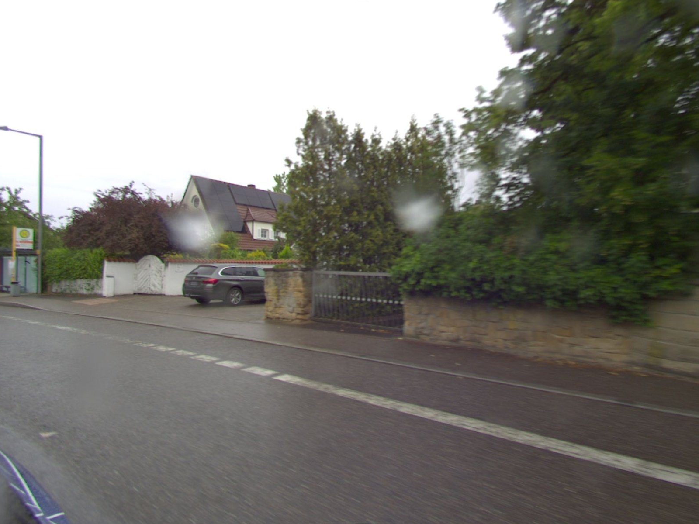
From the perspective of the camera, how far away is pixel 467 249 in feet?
23.3

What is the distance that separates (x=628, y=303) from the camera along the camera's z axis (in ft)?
17.8

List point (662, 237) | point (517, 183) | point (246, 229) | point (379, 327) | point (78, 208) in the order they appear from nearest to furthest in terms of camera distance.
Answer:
point (662, 237) → point (517, 183) → point (379, 327) → point (78, 208) → point (246, 229)

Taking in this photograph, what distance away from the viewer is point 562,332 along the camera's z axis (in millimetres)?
6272

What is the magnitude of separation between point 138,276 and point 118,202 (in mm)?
4094

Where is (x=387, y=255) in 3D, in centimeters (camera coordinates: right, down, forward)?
(111, -18, 1244)

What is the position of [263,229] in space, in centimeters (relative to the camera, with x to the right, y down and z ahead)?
(-840, -312, 4321)

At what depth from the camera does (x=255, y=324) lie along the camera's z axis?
34.3ft

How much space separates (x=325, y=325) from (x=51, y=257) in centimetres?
1988

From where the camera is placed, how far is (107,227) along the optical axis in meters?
19.7

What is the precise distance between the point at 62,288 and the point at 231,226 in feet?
62.0

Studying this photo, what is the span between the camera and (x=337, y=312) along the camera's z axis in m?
11.1

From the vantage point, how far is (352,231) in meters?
12.5

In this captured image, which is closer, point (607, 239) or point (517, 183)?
point (607, 239)

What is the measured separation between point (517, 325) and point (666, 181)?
2769mm

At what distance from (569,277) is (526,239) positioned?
0.93m

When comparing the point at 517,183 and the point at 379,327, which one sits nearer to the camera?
the point at 517,183

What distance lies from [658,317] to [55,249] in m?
29.3

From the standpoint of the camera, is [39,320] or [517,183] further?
[39,320]

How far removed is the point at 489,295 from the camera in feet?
22.3

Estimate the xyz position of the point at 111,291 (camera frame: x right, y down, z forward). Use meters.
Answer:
(-10.41, 1.26, 19.53)

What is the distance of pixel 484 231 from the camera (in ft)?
22.5

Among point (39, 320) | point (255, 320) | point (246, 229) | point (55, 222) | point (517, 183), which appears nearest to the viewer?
point (517, 183)
